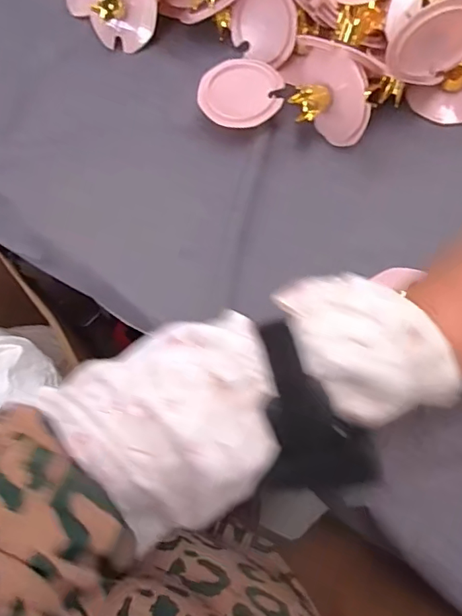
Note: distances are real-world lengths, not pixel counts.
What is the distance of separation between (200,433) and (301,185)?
0.261 m

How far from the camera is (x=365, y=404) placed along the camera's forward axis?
0.843 feet

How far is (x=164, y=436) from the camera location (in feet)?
0.838

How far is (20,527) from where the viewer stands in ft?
0.687

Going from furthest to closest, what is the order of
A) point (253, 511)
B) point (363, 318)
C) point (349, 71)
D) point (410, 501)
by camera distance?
point (253, 511) > point (349, 71) > point (410, 501) > point (363, 318)

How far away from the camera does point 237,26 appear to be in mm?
495

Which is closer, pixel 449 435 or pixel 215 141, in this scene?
pixel 449 435

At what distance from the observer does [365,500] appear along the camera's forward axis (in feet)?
1.143

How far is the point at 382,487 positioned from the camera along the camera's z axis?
1.150 feet

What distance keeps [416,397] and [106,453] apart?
16.0 cm

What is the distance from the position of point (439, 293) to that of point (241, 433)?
125mm

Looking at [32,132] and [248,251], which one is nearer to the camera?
[248,251]

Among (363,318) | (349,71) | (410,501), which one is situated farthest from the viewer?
(349,71)

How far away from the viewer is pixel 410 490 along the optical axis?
0.352 metres

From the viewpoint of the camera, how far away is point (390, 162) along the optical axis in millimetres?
444

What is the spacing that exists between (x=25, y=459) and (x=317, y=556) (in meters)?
0.342

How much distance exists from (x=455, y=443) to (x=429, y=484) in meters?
0.035

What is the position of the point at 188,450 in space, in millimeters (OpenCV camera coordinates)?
(-22, 73, 257)

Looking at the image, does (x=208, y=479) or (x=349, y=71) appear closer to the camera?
(x=208, y=479)

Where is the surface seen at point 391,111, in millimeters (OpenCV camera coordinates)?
(149, -182, 467)

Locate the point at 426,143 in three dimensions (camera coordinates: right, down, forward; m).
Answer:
(0.175, -0.147, 0.450)

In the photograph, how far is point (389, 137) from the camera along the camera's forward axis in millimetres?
455

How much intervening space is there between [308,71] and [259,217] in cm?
13.6
